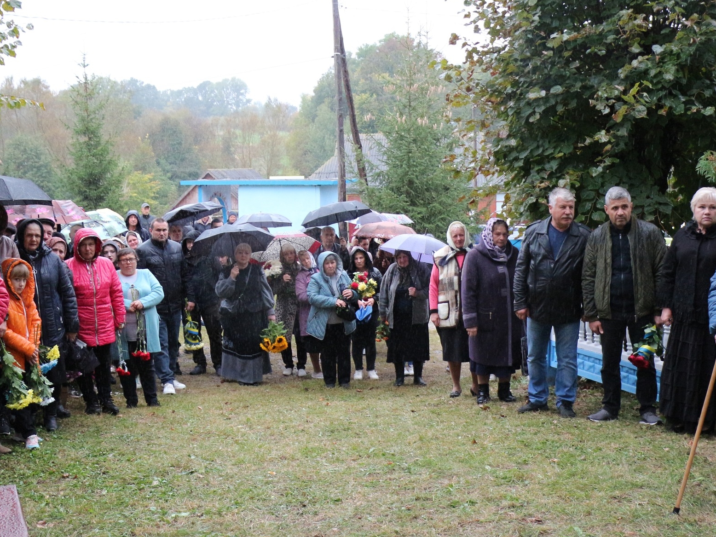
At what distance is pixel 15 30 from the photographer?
7.93m

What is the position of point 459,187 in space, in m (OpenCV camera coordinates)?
(2.66, -2.12, 19.86)

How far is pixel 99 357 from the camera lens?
7.73 m

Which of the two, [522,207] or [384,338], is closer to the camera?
[522,207]

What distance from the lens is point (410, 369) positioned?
1085cm

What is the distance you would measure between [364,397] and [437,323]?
1324mm

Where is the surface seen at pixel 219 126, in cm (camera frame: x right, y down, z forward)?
(-1278, -1311, 7024)

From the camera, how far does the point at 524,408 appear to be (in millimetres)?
7730

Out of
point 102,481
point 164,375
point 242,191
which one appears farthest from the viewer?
point 242,191

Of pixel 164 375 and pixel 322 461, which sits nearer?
pixel 322 461

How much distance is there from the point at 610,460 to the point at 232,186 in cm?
3800

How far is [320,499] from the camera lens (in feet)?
17.3

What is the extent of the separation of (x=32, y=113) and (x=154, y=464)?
164 feet

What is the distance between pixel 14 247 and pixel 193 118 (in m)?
66.7

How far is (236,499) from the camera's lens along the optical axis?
209 inches

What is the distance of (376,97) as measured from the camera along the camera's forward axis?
5018 centimetres

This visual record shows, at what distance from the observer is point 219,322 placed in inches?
422

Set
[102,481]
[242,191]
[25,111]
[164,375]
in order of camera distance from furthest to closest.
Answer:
[25,111] > [242,191] > [164,375] > [102,481]

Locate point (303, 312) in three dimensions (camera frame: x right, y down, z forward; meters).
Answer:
(-0.73, 0.59, 10.11)

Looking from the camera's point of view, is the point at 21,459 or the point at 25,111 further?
the point at 25,111

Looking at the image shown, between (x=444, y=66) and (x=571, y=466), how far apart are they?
4710mm

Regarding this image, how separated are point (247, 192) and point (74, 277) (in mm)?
30607

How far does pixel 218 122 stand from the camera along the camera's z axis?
69990mm
